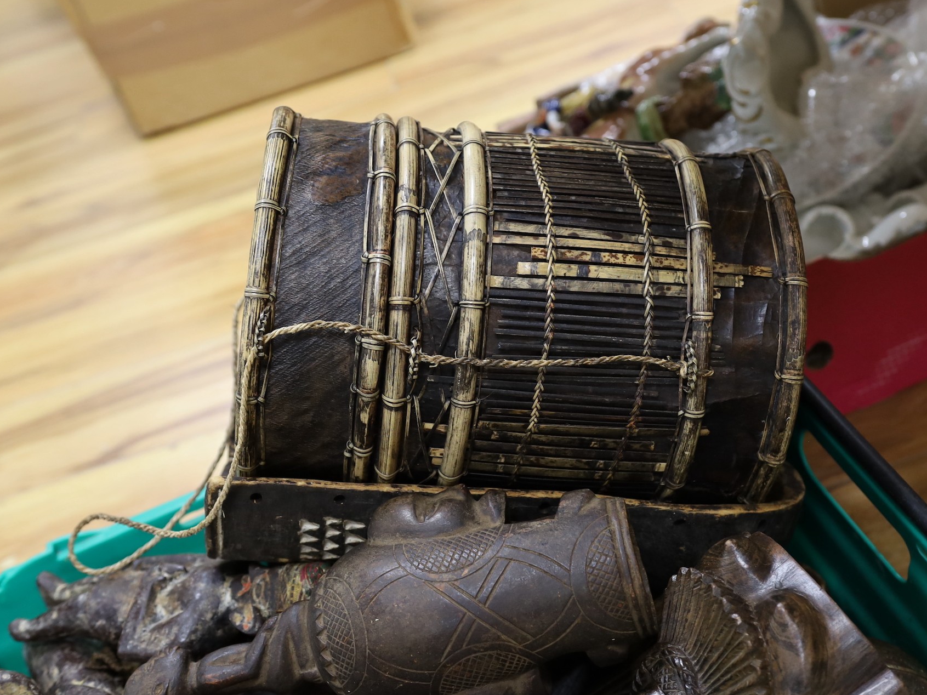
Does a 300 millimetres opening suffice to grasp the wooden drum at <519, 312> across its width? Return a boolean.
True

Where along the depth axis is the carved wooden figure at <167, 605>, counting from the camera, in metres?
0.841 metres

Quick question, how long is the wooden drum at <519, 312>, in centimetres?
31.9 centimetres

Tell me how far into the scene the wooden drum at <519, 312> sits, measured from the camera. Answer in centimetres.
75.3 centimetres

